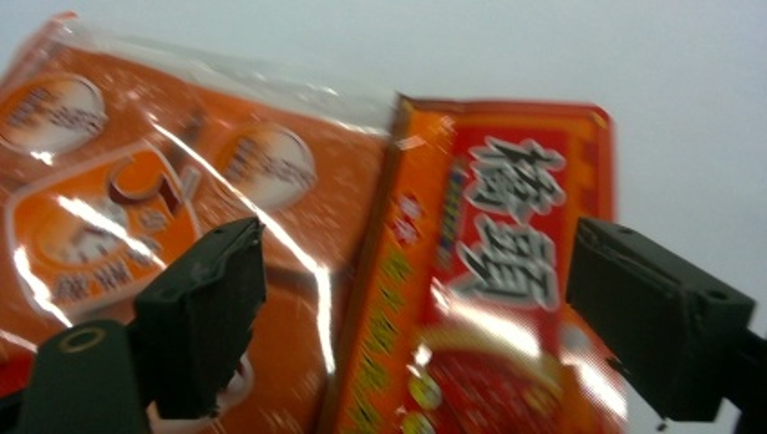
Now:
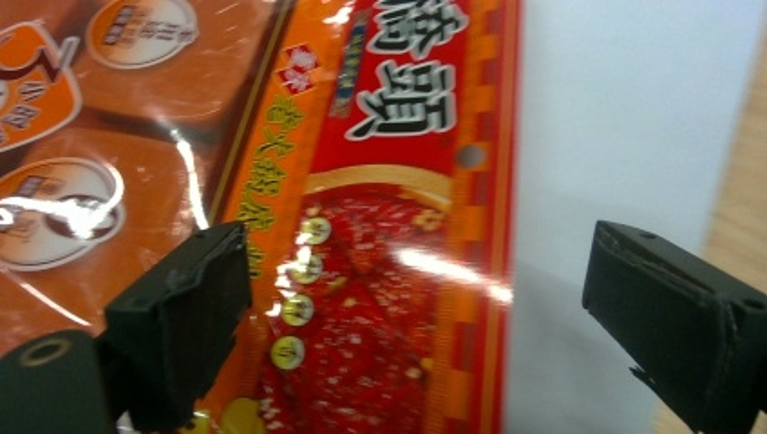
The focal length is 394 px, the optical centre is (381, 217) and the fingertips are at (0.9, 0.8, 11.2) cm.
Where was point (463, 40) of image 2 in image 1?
[562, 215]
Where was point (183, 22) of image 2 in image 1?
[302, 163]
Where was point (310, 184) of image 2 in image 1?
[420, 341]
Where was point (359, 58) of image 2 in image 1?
[458, 208]
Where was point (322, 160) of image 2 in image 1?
[428, 315]
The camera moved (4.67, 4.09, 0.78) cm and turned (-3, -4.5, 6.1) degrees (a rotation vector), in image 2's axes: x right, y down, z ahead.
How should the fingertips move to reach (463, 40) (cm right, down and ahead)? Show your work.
Same point in image 1: (562, 215)
Lens distortion: small
With the camera's turn undone = (562, 215) rotated by (3, 4.5, -6.1) degrees = (599, 172)
Disparity in x = 599 − 463 = 136 px
Pixels from centre = 599 − 381 = 218 px
Depth = (focal length × move right − pixels from centre × move ahead) ÷ disparity = (394 × 4.67 − 218 × 0.78) ÷ 136 = (1839.98 − 170.04) ÷ 136 = 1669.94 ÷ 136 = 12.3 cm
Right of the camera = (x − centre x) × depth ÷ focal length = (463 − 381) × 12.3 ÷ 394 = 2.6 cm
Down from the camera = (y − centre y) × depth ÷ focal length = (40 − 217) × 12.3 ÷ 394 = -5.5 cm
From the fingertips = (right, down, depth) − fingertips = (2.6, -5.5, 12.3) − (0.9, 0.8, 11.2) = (1.7, -6.3, 1.1) cm
Between the fingers? no
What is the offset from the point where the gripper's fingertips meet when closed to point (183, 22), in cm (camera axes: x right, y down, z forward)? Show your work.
Same point in image 1: (302, 163)
Lens distortion: small
With the camera's turn undone = (302, 163) rotated by (3, 4.5, -6.1) degrees = (327, 150)
Disparity in x = 327 − 183 = 144 px
Pixels from centre = 327 − 381 = -54 px
Depth = (focal length × move right − pixels from centre × move ahead) ÷ disparity = (394 × 4.67 − (-54) × 0.78) ÷ 144 = (1839.98 − (-42.12)) ÷ 144 = 1882.1 ÷ 144 = 13.1 cm
Right of the camera ≈ -6.7 cm
Down from the camera ≈ -6.6 cm
From the fingertips = (right, down, depth) − fingertips = (-6.7, -6.6, 13.1) − (0.9, 0.8, 11.2) = (-7.6, -7.4, 1.9) cm
Between the fingers? no
